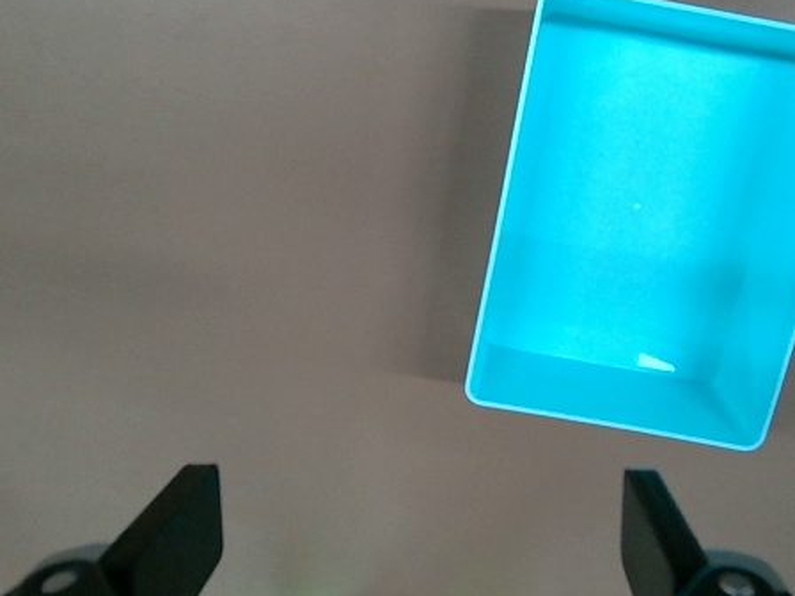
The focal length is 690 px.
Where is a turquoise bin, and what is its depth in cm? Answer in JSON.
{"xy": [684, 141], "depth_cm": 58.5}
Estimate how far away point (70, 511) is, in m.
0.694
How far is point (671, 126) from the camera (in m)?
0.582
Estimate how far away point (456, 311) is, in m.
0.629
